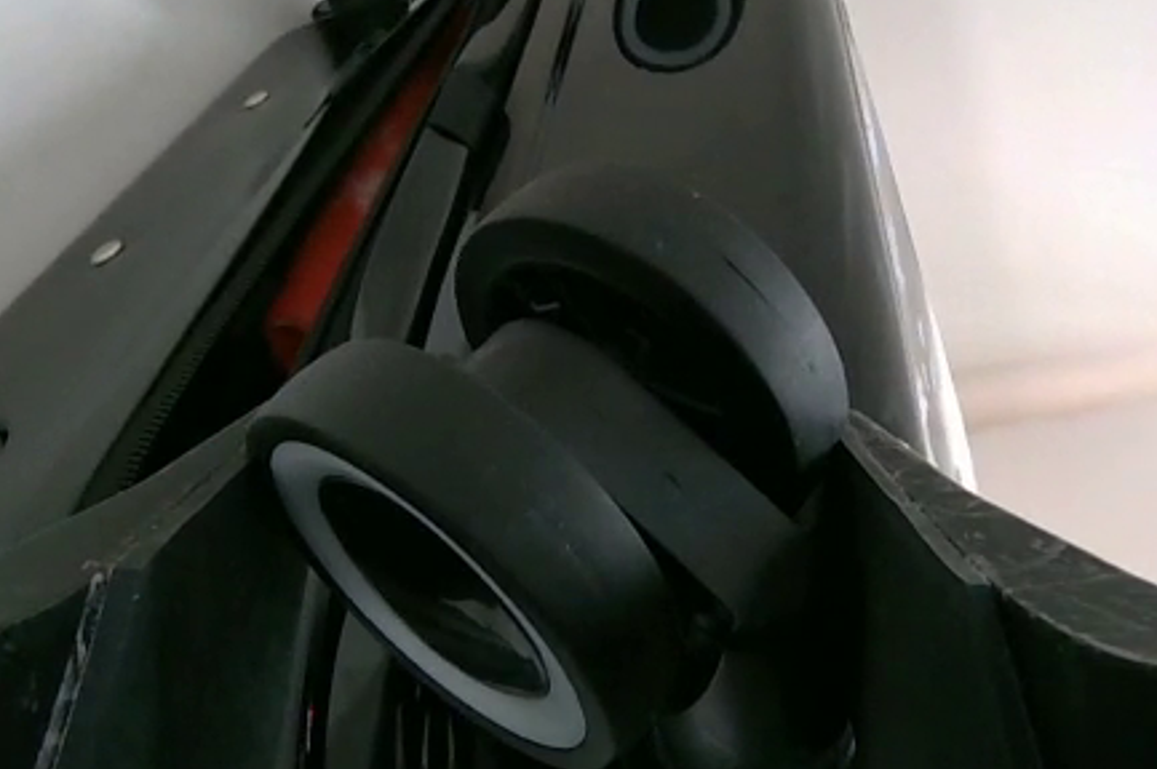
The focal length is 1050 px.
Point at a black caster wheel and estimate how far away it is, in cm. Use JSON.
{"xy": [618, 257], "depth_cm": 11.6}
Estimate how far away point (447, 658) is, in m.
0.12
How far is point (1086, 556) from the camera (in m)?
0.09
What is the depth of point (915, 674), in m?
0.10
